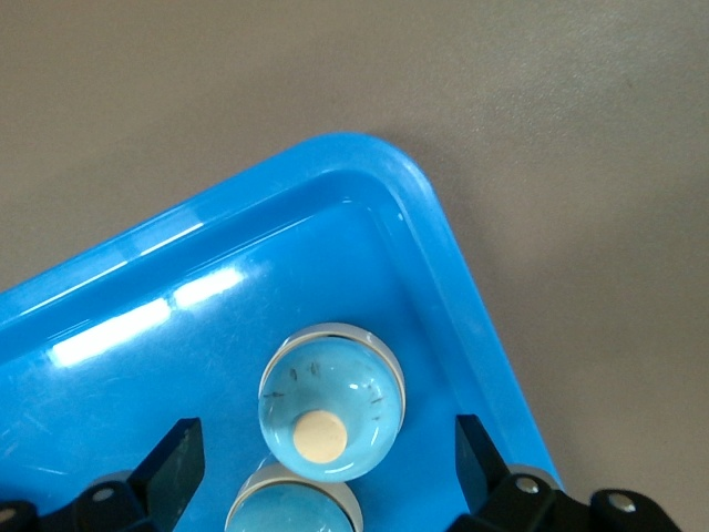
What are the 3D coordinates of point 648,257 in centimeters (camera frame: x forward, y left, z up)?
(17.9, -12.3, 0.4)

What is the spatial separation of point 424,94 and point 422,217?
0.060 metres

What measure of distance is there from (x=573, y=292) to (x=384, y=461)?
0.374 ft

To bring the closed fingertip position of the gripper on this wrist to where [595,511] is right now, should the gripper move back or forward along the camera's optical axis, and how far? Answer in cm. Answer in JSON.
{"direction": "back", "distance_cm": 6.9}

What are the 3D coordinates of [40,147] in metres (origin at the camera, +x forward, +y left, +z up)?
(0.195, 0.145, 0.055)

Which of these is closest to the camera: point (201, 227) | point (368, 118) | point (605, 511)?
point (605, 511)

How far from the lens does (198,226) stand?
6.29 inches

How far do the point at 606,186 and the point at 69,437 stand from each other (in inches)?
10.82

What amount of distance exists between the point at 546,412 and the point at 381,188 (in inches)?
4.93

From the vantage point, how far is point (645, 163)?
0.573 ft

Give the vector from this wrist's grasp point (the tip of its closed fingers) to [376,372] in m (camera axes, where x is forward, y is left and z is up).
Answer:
(0.001, -0.018, 0.019)

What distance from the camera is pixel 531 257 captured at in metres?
0.183

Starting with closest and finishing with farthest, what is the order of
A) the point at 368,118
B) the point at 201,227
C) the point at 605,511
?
the point at 605,511 → the point at 201,227 → the point at 368,118

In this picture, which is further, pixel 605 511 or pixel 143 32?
pixel 143 32

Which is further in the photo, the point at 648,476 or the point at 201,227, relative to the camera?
the point at 648,476

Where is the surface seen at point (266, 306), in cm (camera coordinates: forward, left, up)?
(19.4, 4.1, -1.7)

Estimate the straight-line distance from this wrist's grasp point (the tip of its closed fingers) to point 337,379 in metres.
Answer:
0.019

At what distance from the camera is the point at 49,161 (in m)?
0.195

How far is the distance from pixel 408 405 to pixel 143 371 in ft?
0.412

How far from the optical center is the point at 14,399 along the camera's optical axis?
20.9 cm

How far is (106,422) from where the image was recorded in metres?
0.207

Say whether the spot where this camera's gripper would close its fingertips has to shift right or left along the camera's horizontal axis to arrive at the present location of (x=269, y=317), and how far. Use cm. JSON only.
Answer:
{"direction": "left", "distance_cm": 2.9}

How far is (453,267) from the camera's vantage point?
155 millimetres

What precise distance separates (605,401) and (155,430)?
209mm

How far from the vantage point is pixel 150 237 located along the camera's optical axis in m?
0.161

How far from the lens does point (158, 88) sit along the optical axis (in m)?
0.187

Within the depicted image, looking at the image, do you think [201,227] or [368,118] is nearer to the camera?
[201,227]
